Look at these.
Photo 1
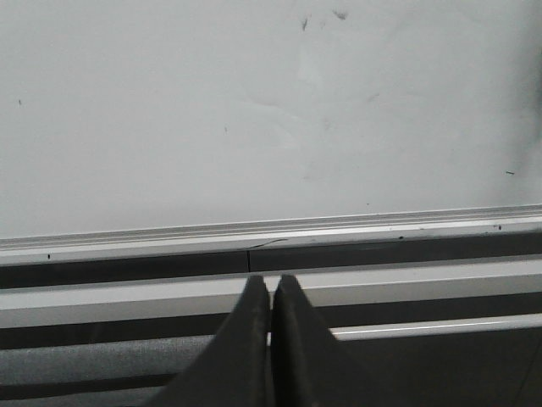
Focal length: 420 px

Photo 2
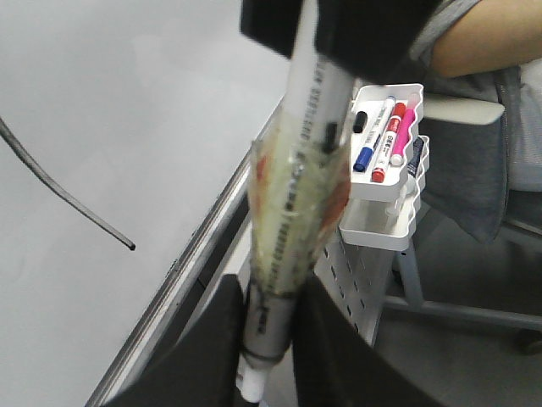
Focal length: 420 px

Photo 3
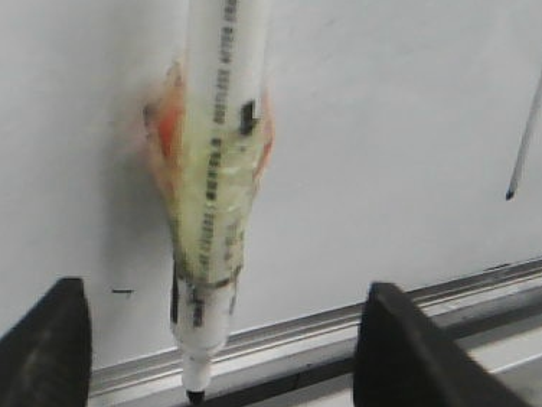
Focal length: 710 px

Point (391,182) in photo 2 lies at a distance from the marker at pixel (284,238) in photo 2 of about 39.7 cm.
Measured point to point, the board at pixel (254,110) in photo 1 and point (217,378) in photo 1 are 17.1 cm apart.
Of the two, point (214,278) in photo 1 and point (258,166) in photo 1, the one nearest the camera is point (258,166) in photo 1.
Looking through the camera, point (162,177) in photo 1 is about 24.1 cm away.
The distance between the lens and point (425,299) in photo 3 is 24.3 cm.
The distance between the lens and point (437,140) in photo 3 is 19.7 cm.
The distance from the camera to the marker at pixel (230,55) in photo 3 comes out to 11.9 cm.
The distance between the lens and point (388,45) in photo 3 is 16.7 cm.
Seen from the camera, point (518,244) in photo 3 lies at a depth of 25.3 cm.
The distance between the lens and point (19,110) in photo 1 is 21.9 cm.
